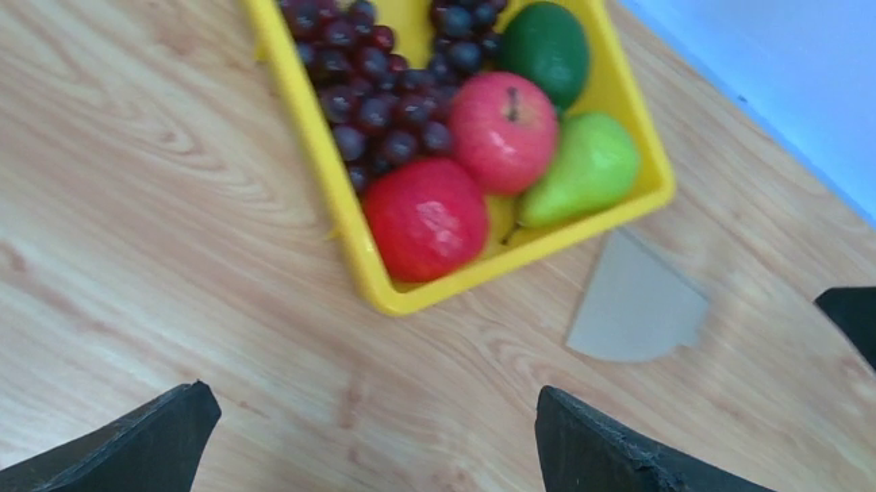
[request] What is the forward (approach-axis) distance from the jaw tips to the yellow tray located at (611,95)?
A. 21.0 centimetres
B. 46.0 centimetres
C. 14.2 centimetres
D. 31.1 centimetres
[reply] D.
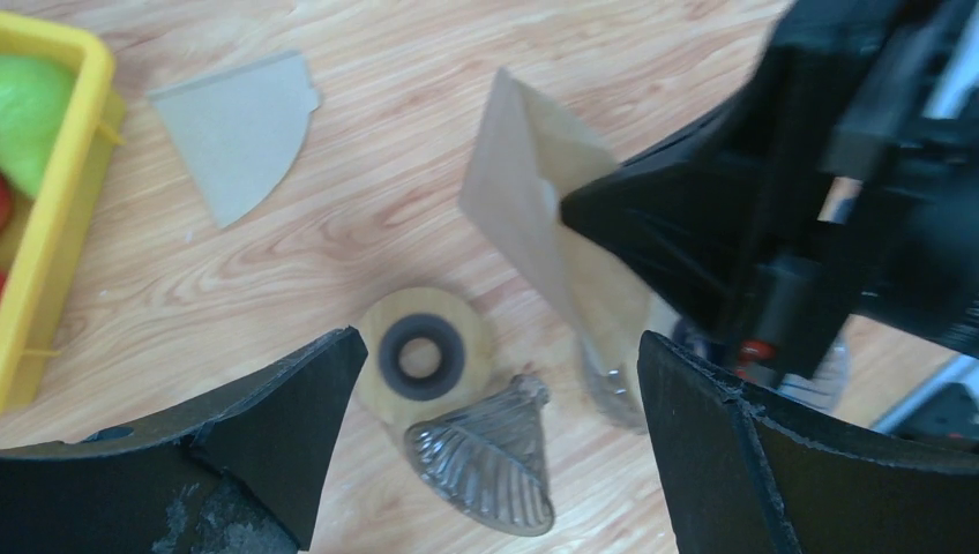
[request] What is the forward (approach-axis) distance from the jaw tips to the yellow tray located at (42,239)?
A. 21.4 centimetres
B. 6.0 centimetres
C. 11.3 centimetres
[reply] C.
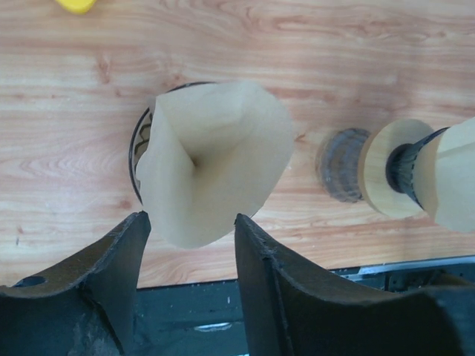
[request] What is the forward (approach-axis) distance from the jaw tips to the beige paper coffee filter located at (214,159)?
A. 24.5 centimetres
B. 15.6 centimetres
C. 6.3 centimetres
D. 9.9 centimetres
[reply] D.
